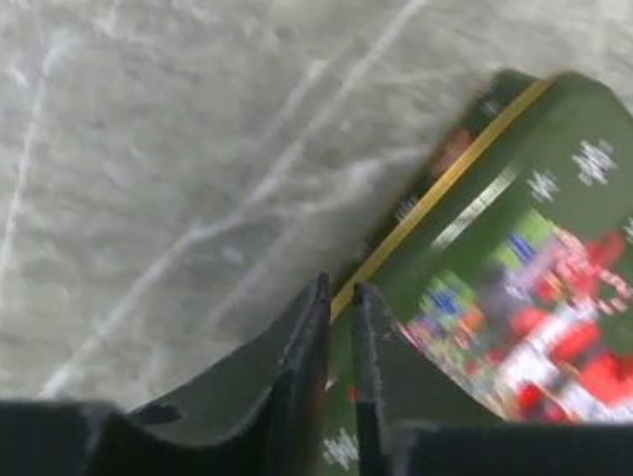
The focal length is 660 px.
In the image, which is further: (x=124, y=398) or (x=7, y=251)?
(x=124, y=398)

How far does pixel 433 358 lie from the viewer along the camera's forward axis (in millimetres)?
97

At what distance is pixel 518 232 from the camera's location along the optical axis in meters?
0.208

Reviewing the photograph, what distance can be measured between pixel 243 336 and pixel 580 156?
143 mm

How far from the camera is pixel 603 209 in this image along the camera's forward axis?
0.698 feet

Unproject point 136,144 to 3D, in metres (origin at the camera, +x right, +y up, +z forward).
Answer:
(-0.059, 0.031, 0.218)

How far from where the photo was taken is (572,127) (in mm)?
201

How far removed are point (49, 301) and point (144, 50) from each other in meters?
0.091

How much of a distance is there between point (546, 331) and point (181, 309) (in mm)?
132

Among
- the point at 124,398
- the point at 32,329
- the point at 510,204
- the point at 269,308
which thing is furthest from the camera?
the point at 124,398

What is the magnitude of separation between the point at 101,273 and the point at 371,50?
12.3 centimetres

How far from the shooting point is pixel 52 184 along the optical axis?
8.47 inches

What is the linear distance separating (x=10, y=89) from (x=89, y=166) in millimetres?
32

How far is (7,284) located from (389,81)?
149mm

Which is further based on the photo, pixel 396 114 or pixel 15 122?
pixel 396 114

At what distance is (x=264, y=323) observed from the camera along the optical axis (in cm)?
11.5

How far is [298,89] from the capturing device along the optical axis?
0.229 m

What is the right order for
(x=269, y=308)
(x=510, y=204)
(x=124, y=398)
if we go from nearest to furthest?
(x=269, y=308), (x=510, y=204), (x=124, y=398)

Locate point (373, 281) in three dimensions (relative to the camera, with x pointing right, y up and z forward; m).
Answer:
(0.019, -0.014, 0.211)

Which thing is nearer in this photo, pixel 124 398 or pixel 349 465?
pixel 349 465

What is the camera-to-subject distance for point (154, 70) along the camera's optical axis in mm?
212

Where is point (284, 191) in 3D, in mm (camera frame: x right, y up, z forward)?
(-11, 17, 241)

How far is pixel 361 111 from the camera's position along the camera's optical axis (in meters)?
0.239
